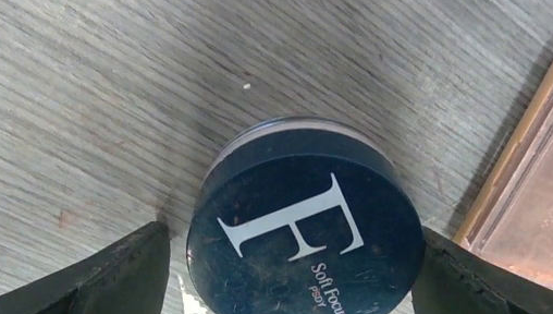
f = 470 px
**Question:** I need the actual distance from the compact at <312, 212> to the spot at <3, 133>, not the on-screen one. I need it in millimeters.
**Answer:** Best guess: 91 mm.

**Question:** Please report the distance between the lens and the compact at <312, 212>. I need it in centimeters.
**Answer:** Close to 11.6 cm.

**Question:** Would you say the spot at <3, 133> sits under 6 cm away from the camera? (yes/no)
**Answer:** No.

